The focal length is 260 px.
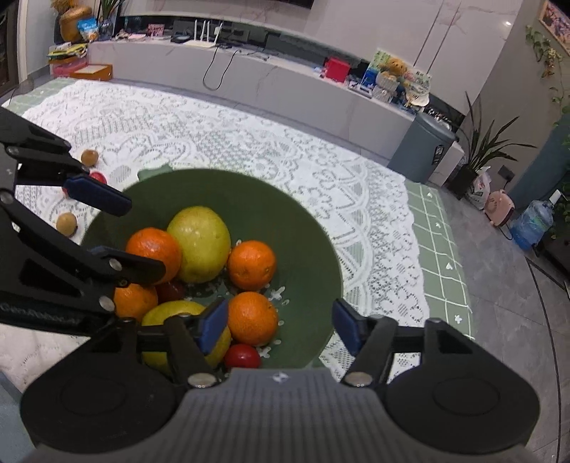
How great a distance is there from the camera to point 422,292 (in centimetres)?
32.2

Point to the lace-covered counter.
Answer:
(249, 142)

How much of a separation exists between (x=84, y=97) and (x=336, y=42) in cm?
147.1

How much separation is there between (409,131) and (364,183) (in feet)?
3.515

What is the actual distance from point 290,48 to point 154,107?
141.1cm

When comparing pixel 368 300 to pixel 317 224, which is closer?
pixel 317 224

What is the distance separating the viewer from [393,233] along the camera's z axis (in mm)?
386

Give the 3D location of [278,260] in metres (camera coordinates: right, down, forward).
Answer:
(-0.003, 0.020, 0.259)

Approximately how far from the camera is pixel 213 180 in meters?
0.241

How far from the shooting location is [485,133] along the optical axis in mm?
1328

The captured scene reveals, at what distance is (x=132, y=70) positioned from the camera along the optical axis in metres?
1.387

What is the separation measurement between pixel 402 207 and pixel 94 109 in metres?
0.647

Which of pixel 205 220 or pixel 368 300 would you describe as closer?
pixel 205 220

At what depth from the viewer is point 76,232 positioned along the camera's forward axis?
0.241 meters

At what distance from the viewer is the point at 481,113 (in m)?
1.261

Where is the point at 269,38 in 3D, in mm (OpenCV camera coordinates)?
(-73, -1317, 1390)

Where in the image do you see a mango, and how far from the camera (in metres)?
(200,243), 0.213 metres

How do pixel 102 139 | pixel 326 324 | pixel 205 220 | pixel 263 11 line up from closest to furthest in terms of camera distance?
pixel 326 324, pixel 205 220, pixel 102 139, pixel 263 11

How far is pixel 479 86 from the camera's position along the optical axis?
116.7cm

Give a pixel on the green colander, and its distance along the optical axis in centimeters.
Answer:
[306,227], 23.4 centimeters
